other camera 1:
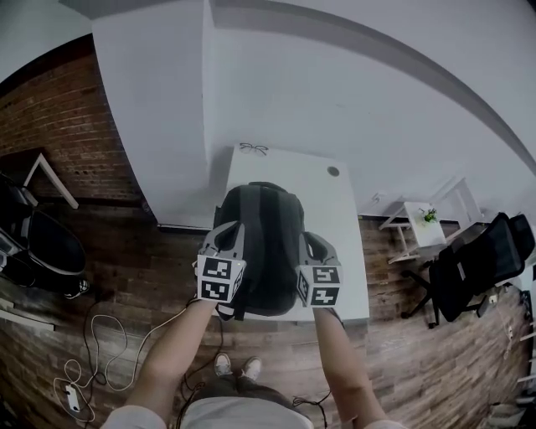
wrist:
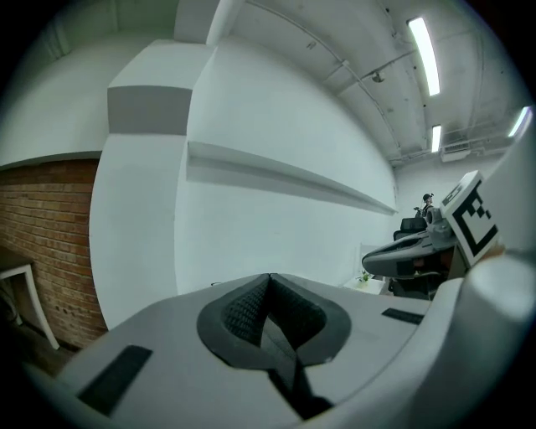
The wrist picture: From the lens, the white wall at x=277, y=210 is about 91.3 centimetres away.
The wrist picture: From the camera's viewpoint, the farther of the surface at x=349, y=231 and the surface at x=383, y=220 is the surface at x=383, y=220.
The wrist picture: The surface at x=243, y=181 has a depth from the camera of 79.6 centimetres.
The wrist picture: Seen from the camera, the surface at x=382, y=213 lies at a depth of 251.7 centimetres.
